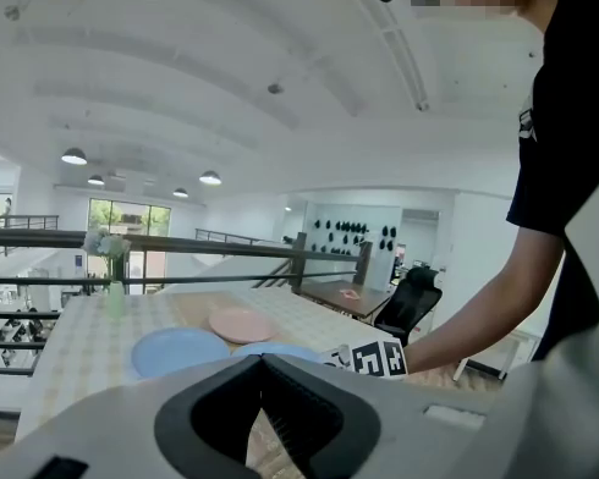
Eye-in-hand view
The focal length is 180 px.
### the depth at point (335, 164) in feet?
Roughly 11.2 feet.

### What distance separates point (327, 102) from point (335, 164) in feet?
Roughly 3.6 feet.

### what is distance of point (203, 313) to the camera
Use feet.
Roughly 2.1 feet.

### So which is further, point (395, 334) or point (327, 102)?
Point (327, 102).

